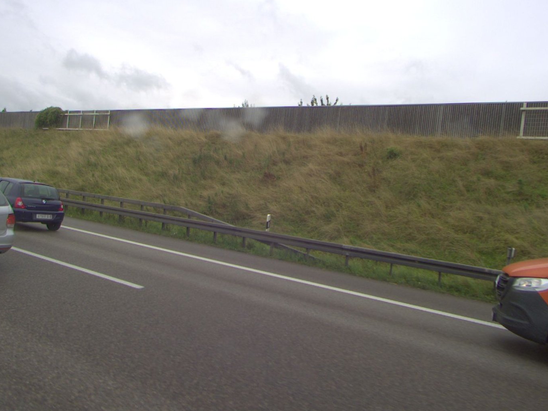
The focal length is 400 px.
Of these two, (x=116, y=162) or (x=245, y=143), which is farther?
(x=116, y=162)

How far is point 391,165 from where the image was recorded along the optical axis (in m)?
20.2

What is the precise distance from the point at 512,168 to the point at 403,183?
15.7ft

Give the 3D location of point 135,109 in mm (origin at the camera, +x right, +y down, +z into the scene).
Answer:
(-12288, -8169, 34431)

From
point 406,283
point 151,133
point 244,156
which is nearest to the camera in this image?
point 406,283

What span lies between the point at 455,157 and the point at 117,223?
1620 cm

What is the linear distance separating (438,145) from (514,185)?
4.61m

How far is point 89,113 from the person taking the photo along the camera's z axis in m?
37.4

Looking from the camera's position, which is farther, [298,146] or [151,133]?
[151,133]

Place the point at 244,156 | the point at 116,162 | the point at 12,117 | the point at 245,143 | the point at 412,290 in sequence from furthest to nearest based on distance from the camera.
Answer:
the point at 12,117, the point at 116,162, the point at 245,143, the point at 244,156, the point at 412,290

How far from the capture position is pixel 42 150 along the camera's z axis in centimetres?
3350

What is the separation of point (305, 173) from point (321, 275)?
10475mm

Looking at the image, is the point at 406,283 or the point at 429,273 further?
the point at 429,273

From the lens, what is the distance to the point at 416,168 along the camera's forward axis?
63.9 feet

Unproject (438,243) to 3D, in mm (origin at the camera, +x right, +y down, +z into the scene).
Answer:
(6151, 1377, 15283)

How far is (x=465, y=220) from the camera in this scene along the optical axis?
15.5 m

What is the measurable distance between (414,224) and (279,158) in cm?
930

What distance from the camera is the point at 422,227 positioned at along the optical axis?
15.8 metres

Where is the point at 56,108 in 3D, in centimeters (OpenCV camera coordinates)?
(-2227, -959, 3927)

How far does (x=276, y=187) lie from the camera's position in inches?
795

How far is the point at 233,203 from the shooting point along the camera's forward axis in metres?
19.0

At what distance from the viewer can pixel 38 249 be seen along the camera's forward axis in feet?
17.6

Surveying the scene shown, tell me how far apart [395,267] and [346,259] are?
5.82ft
